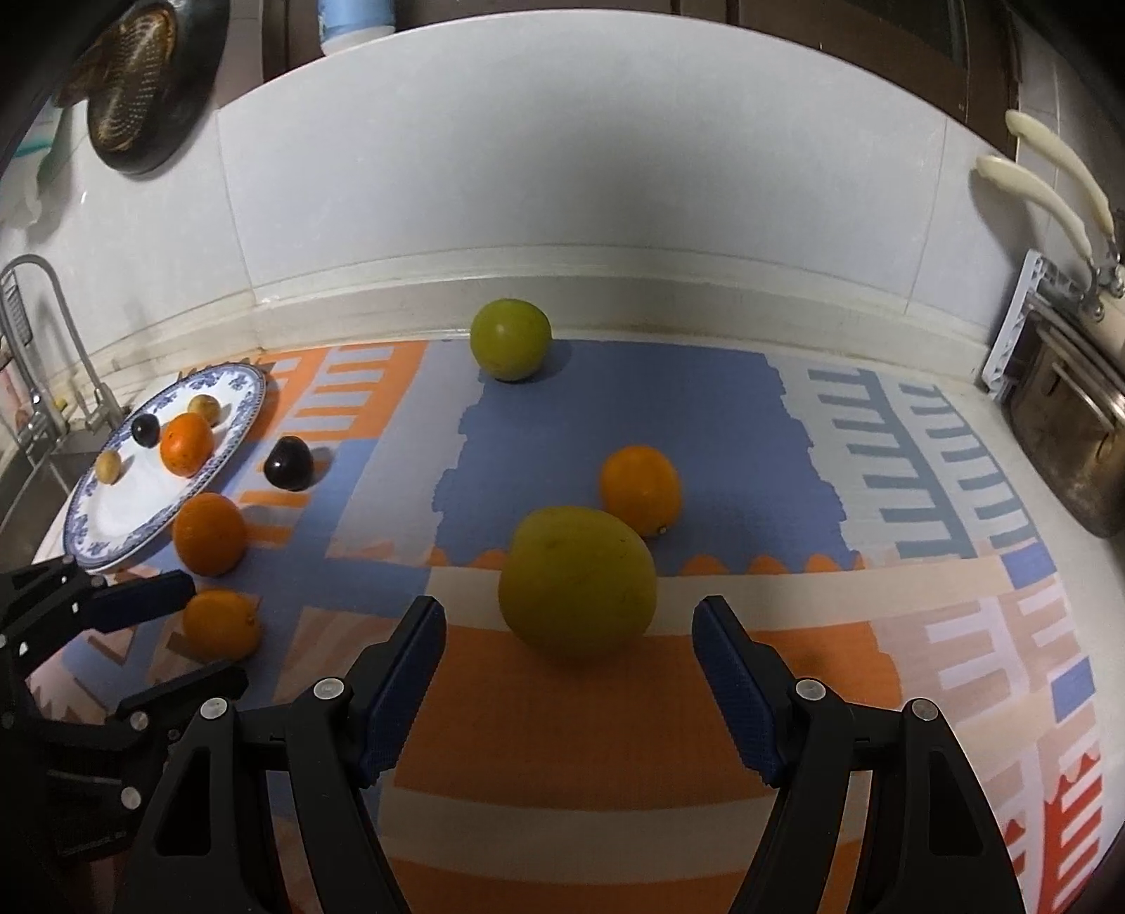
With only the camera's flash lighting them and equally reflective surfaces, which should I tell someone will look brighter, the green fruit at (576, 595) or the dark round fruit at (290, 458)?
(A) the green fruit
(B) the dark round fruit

(A)

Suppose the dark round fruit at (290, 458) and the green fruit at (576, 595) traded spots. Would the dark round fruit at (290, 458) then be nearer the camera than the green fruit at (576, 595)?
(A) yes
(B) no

(A)

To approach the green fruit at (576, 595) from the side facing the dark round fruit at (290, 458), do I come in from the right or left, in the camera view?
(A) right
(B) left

(B)

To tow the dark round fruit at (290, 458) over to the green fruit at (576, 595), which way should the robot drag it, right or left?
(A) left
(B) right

(B)

